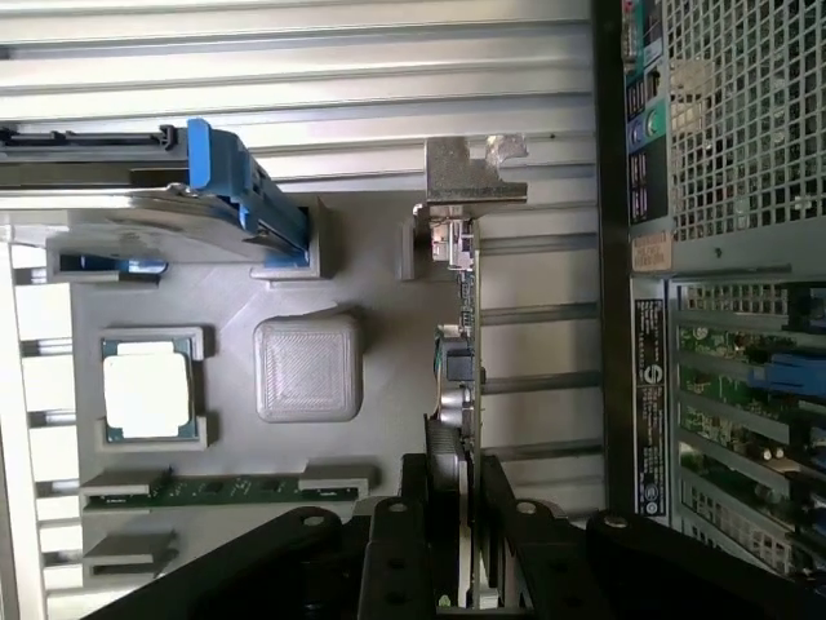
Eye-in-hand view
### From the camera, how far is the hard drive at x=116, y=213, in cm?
The hard drive at x=116, y=213 sits about 13.7 centimetres away.

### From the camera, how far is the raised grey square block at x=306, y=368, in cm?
The raised grey square block at x=306, y=368 sits about 13.8 centimetres away.

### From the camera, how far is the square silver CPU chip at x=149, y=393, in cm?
The square silver CPU chip at x=149, y=393 sits about 25.8 centimetres away.

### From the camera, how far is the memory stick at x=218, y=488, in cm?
The memory stick at x=218, y=488 sits about 26.3 centimetres away.

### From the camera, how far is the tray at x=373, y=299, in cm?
The tray at x=373, y=299 sits about 27.9 centimetres away.

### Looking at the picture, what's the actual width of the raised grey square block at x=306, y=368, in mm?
I'd say 29 millimetres.

